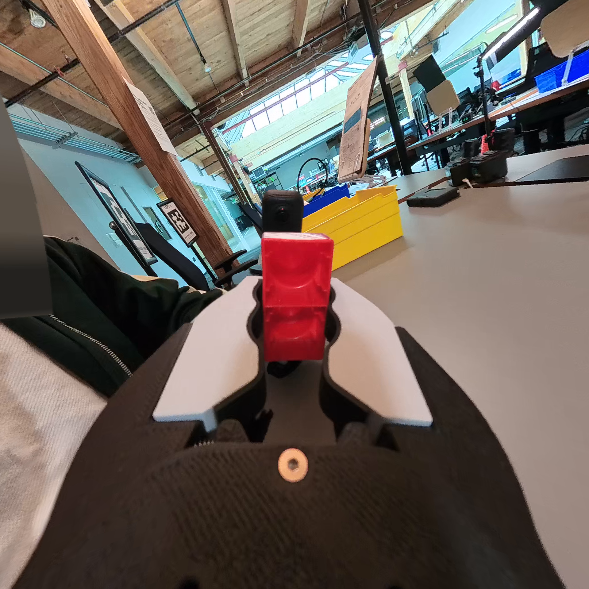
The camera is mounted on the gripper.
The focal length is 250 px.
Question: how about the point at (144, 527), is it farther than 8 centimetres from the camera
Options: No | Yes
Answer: No

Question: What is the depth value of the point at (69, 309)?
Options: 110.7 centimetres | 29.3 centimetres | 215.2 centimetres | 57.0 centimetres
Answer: 29.3 centimetres

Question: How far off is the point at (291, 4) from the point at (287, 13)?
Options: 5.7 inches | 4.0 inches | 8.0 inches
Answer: 5.7 inches

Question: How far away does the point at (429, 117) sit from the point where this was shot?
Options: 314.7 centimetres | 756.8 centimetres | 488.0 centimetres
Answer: 314.7 centimetres

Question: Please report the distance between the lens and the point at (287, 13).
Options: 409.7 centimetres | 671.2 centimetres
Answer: 409.7 centimetres

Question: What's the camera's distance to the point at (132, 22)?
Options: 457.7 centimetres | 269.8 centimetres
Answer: 269.8 centimetres

